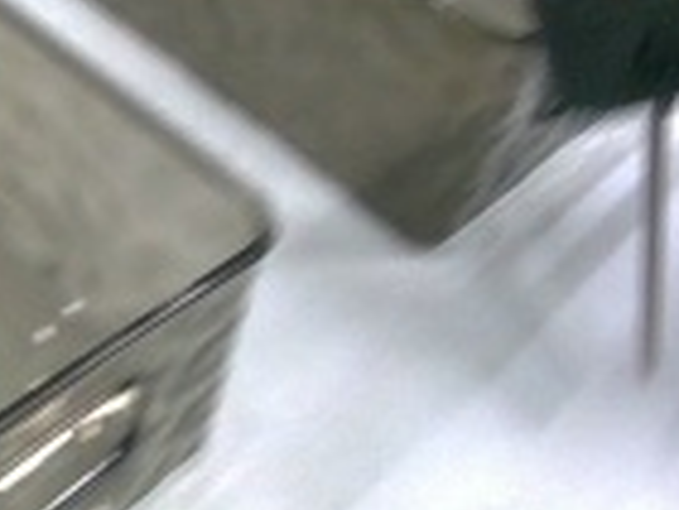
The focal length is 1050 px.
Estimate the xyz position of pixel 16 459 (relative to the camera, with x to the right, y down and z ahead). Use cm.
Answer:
(-5.3, 3.4, 16.8)

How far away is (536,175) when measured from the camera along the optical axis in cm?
34.3

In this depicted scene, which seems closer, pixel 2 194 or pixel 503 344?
pixel 2 194

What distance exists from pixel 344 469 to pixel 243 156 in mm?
107

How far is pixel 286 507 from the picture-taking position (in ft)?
0.809

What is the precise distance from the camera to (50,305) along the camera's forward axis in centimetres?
26.4

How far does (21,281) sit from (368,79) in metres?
0.108

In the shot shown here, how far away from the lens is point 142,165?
0.220m

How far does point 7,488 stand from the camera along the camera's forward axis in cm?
18.0

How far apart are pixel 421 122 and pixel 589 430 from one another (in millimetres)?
91

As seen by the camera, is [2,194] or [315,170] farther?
[315,170]

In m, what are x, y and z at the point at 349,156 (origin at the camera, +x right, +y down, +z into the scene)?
(0.002, -0.029, 0.307)

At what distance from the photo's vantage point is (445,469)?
264 mm

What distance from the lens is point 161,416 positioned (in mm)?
211

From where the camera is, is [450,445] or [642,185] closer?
[450,445]

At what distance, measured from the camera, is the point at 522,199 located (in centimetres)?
33.5

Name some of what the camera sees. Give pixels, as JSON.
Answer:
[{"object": "fork", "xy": [657, 122]}]

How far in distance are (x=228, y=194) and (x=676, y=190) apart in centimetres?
19.8
